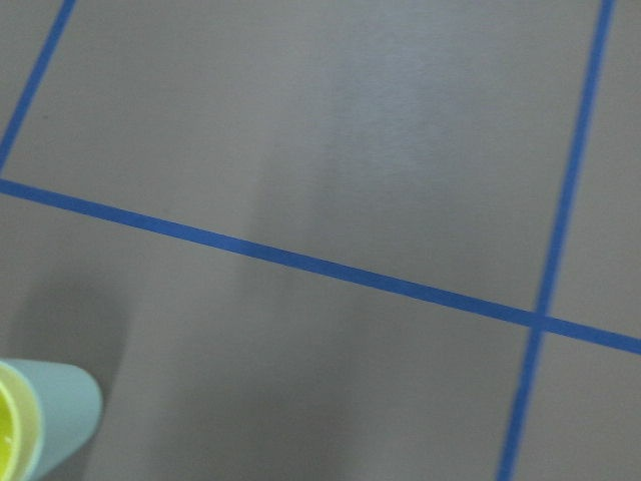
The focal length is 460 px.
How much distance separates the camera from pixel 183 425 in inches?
11.80

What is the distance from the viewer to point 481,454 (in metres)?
0.30

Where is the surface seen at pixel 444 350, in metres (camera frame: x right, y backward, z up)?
(0.082, -0.308, -0.074)

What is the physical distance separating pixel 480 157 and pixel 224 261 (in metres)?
0.20

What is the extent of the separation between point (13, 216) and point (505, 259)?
34.6 cm

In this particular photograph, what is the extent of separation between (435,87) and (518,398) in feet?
0.73

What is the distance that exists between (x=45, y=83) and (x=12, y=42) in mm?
45

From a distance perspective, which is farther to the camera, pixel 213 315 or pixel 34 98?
pixel 34 98

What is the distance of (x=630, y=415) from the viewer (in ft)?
0.98

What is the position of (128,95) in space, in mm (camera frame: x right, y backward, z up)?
(-142, -342, 106)

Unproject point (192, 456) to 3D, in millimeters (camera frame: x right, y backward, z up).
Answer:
(-82, -297, -140)

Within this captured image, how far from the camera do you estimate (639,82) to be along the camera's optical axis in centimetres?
33.9

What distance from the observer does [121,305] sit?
1.032ft

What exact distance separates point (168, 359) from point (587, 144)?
329 mm

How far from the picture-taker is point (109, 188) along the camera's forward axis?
0.33 metres

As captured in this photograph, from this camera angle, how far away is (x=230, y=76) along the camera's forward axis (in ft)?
1.13

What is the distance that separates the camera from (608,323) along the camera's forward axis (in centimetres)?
31.0

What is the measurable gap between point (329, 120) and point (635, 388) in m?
0.28

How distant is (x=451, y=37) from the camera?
347 millimetres
